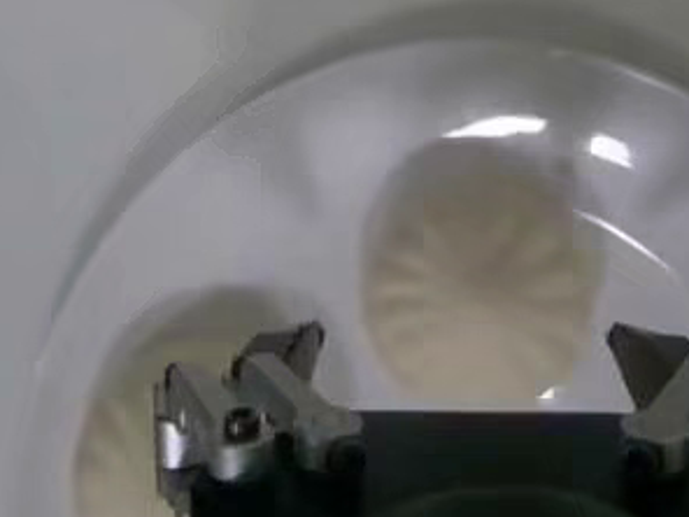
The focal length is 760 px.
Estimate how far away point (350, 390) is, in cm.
28.3
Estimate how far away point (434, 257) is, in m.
0.286
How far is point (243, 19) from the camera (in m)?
0.292
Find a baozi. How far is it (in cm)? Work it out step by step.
Pixel: (482, 275)
Opposite edges: (364, 270), (599, 270)
Size in pixels = 599 - 364 = 235 px
Physical size ≈ 8.9 cm
Depth = focal length · physical size / size in pixels = 760 · 8.9 / 235 = 28.8 cm
